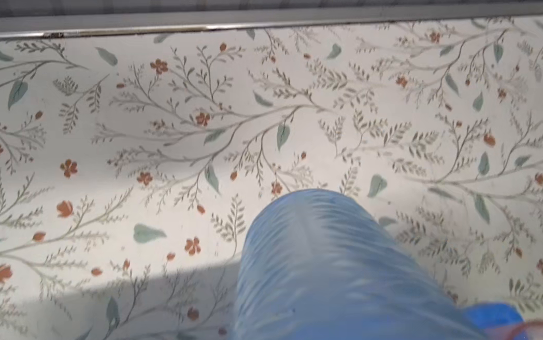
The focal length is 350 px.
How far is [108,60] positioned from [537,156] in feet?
1.739

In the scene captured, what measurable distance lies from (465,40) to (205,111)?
376mm

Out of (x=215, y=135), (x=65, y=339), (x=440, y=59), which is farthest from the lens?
(x=440, y=59)

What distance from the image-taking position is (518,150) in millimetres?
499

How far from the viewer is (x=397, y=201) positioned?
1.372ft

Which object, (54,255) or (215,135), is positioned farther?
(215,135)

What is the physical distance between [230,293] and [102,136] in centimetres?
19.7

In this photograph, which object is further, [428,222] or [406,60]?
[406,60]

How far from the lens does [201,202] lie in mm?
348

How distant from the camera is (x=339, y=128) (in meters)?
0.432

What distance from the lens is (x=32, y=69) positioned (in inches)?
13.54

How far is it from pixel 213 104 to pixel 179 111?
39 millimetres

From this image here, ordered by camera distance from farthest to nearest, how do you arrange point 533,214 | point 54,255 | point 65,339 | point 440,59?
point 440,59, point 533,214, point 54,255, point 65,339

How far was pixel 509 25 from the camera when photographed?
1.907 feet

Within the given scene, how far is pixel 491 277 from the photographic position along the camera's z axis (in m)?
0.417

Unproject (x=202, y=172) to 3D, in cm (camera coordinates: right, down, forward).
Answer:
(-7.4, 0.4, 36.0)

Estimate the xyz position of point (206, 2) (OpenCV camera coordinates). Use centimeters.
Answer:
(-8.5, -19.2, 45.6)

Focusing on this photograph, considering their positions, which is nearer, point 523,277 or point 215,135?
point 215,135

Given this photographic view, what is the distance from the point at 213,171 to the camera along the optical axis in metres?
0.364

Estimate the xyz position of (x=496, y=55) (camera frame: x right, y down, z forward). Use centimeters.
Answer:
(29.4, -13.8, 55.2)

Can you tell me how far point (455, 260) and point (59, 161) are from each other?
428 millimetres

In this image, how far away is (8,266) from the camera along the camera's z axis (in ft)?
0.885

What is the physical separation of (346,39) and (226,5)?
0.157 meters
